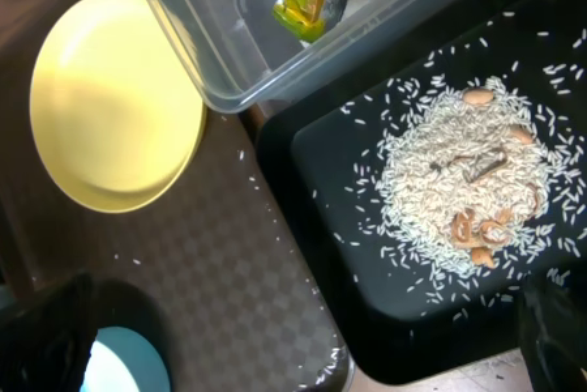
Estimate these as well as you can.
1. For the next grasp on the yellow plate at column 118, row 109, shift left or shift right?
Left, no doubt.
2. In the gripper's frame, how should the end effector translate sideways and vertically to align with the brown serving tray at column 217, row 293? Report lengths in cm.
Go 6.9 centimetres left and 17.2 centimetres down.
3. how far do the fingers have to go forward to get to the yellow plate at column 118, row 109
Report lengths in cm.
I'd say 28.1 centimetres.
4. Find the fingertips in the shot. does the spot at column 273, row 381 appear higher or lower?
The spot at column 273, row 381 is lower in the shot.
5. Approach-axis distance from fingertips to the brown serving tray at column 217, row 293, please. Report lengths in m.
That'd be 0.193 metres.
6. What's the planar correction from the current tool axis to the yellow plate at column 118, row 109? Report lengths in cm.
Shift 16.3 centimetres left and 4.6 centimetres down.
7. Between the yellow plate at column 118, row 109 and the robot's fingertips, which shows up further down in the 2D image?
In the 2D image, the robot's fingertips appear further down.
